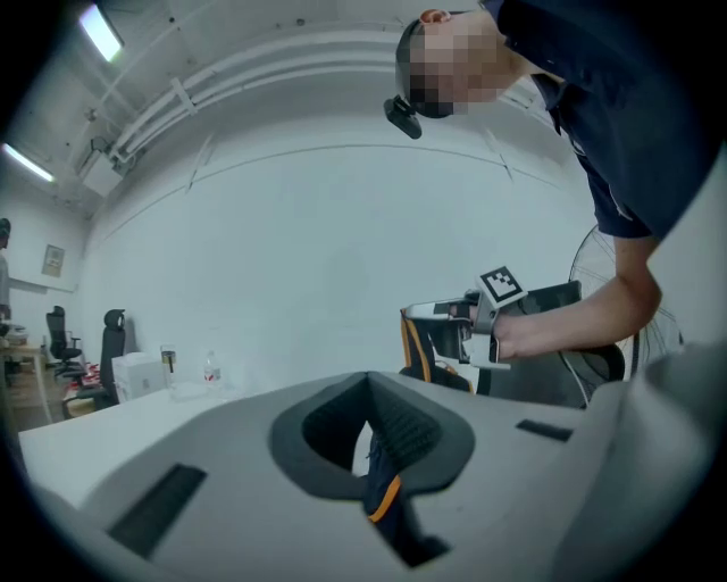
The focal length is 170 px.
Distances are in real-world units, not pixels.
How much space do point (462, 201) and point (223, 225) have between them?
1.423 meters

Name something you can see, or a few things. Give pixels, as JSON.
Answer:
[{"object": "backpack", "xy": [431, 346]}]

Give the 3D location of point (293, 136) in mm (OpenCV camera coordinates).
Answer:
(-494, -1077, 924)

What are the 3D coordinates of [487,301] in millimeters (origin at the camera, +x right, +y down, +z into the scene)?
(182, 19, 218)

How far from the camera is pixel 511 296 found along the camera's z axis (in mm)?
203

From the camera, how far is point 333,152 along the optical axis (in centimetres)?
89.2

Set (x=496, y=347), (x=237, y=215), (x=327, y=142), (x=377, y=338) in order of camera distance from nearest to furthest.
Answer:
(x=496, y=347), (x=377, y=338), (x=237, y=215), (x=327, y=142)

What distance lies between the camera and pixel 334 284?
0.768m

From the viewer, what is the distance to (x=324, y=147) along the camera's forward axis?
0.902m

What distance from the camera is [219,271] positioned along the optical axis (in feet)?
2.523

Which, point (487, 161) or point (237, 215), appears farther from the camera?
point (487, 161)

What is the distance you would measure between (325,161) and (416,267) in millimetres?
824

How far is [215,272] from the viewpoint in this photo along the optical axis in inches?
30.22

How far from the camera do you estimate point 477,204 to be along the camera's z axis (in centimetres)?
86.7

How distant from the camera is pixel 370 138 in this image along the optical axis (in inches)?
36.45

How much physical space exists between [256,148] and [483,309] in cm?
158.0

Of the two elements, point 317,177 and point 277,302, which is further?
point 317,177

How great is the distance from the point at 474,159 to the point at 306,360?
1.670m
